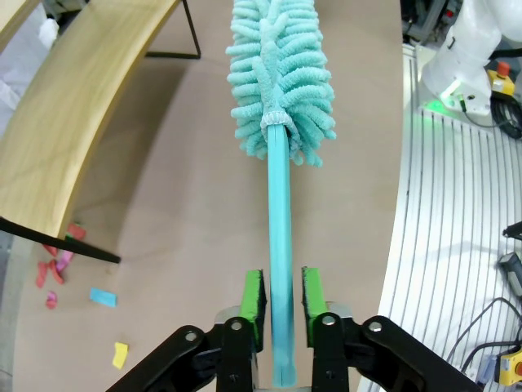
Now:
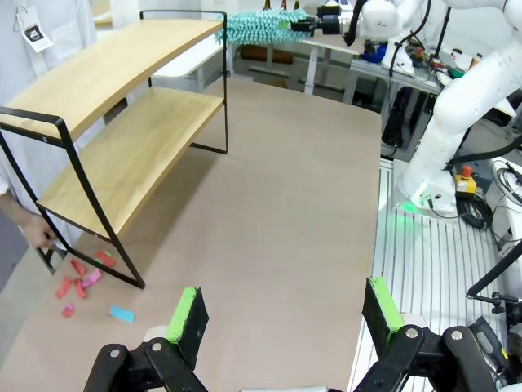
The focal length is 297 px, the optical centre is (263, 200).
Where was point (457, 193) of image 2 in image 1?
[493, 93]
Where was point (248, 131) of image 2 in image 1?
[228, 25]
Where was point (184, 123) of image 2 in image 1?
[127, 41]
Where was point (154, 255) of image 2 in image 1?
[126, 216]
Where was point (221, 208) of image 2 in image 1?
[199, 138]
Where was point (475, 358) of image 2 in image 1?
on the gripper
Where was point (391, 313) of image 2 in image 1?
on the gripper
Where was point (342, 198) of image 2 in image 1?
[359, 105]
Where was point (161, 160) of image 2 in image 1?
[98, 106]
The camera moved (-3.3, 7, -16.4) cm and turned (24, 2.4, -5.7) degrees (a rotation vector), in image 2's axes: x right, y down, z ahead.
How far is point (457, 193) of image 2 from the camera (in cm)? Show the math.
In image 1: (493, 93)
Lens distortion: too large to triangulate
Depth ≈ 87.0 cm
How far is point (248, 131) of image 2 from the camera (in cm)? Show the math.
In image 1: (228, 25)
Lens distortion: too large to triangulate
Depth ≈ 82.3 cm
